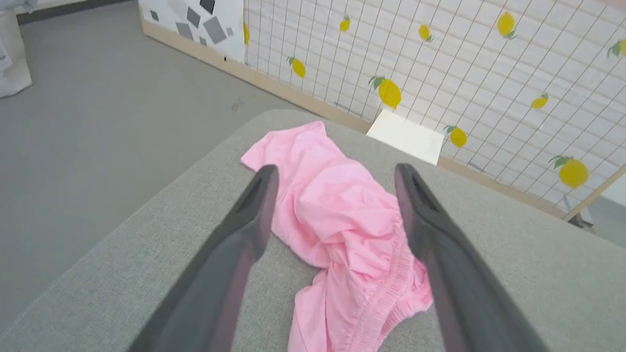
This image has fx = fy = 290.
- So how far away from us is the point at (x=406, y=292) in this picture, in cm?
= 22.1
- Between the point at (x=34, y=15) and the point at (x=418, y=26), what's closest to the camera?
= point at (x=418, y=26)
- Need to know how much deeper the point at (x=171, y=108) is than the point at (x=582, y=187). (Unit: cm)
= 17.1
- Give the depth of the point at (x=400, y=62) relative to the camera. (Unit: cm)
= 77.0
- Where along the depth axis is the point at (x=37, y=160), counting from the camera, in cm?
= 71.6
